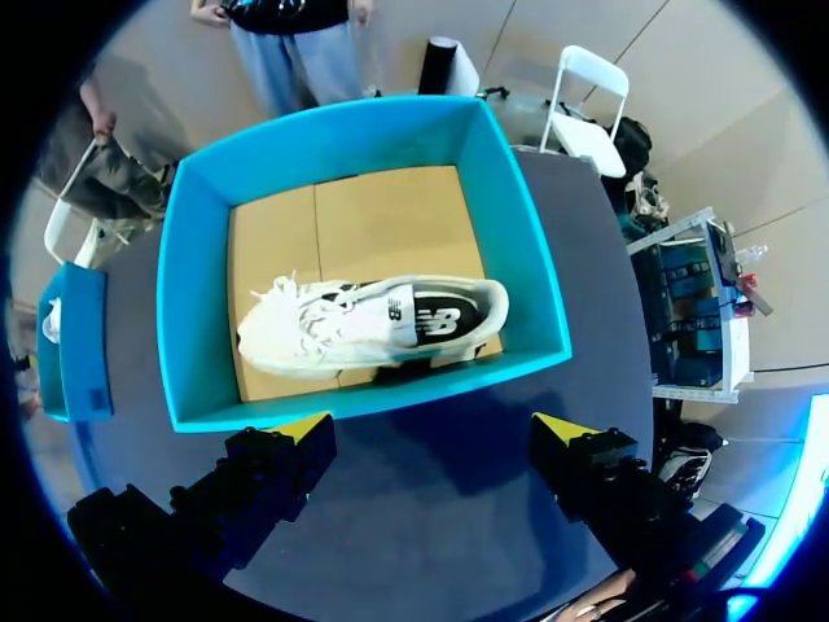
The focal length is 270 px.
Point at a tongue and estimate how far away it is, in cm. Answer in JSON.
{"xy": [381, 318], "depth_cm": 22.7}
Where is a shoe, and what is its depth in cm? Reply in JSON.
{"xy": [315, 331], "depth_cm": 23.3}
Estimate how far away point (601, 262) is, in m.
0.402
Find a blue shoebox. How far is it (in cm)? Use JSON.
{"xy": [329, 143], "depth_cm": 26.2}
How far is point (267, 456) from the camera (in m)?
0.062
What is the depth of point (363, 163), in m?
0.322
